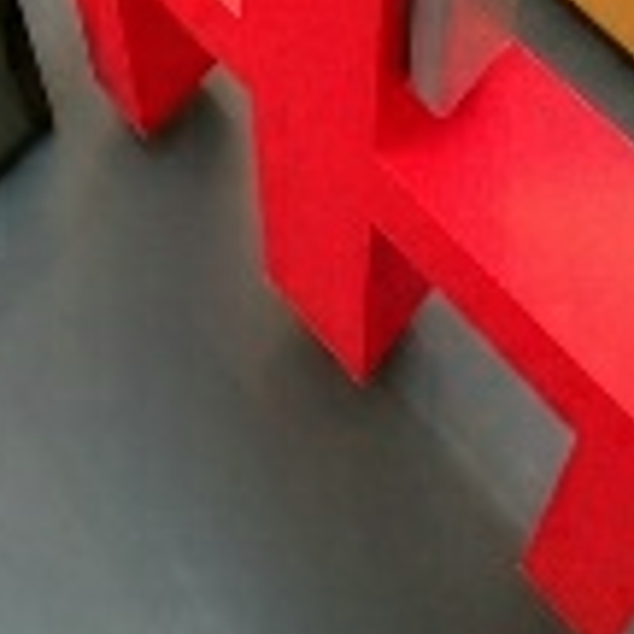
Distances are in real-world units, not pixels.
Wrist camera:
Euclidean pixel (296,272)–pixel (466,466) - 5.0 cm
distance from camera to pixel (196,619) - 20.0 cm
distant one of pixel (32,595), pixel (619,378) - pixel (32,595)
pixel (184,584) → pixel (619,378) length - 10.3 cm
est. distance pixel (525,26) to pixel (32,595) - 16.7 cm
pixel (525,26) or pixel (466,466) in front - pixel (466,466)
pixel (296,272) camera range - 21.0 cm
